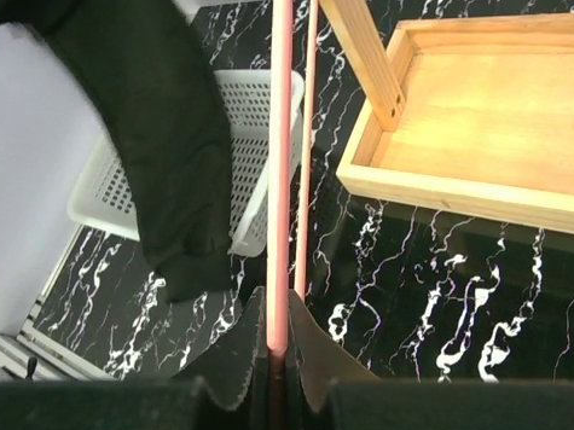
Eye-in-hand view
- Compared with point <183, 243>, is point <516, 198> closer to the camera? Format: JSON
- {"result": true}
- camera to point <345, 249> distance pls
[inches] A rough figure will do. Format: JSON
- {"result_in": 23}
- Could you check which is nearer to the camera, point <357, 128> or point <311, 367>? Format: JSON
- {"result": "point <311, 367>"}
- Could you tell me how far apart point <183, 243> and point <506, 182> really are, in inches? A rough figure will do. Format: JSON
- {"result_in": 15}
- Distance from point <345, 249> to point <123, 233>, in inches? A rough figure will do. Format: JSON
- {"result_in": 12}
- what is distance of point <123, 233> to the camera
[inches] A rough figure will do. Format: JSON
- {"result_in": 25}
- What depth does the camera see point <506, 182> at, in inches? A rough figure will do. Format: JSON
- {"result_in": 21}
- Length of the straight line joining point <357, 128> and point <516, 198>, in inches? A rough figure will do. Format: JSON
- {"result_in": 8}
